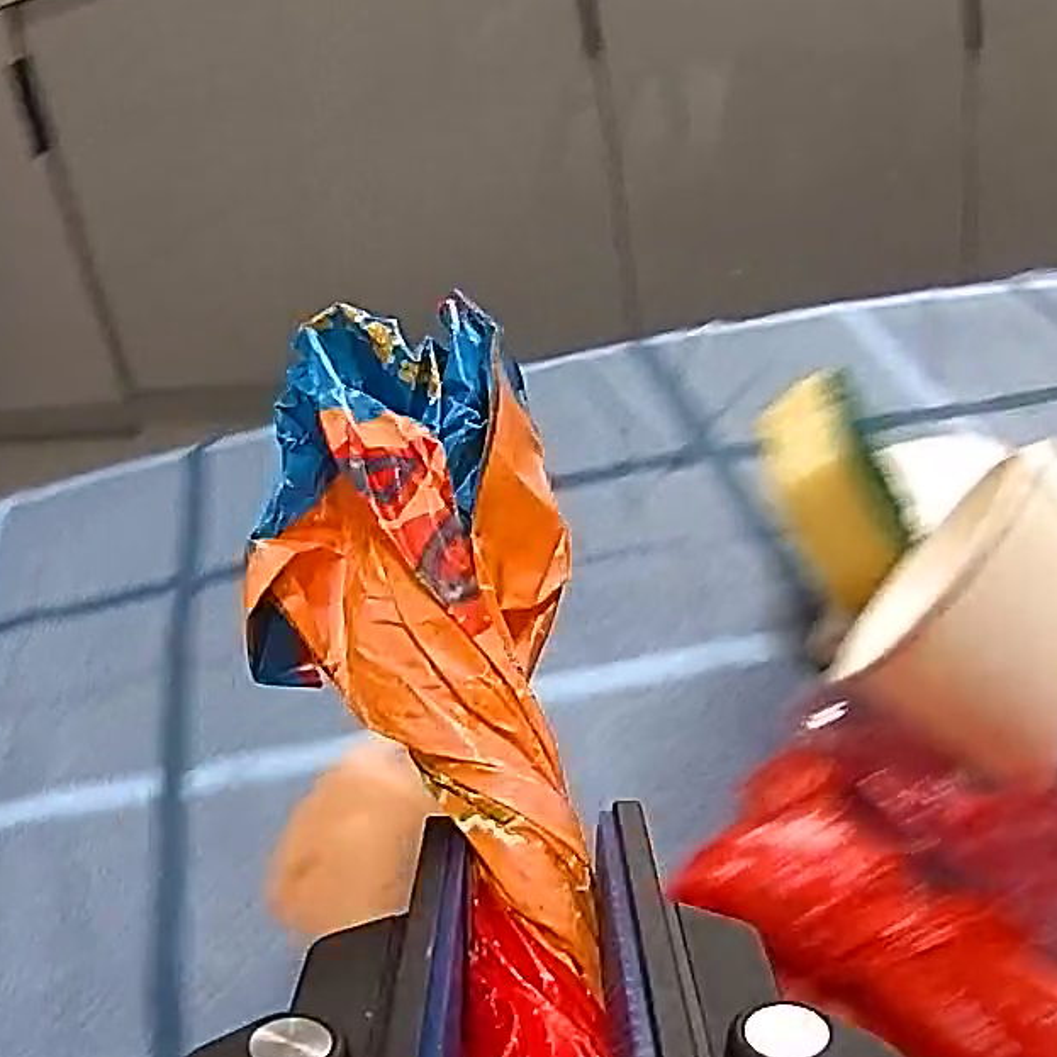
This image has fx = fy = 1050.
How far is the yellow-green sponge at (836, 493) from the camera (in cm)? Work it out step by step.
Actual size ~ 3.6 cm
Edge pixels: (776, 526), (892, 463)
Size in the image = sqrt((892 - 776)**2 + (526 - 463)**2) = 132 px
Depth = focal length * actual size / size in the image = 1050 * 3.6 / 132 = 28.6 cm
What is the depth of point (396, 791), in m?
0.222
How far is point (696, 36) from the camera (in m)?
1.058
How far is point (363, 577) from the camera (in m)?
0.128
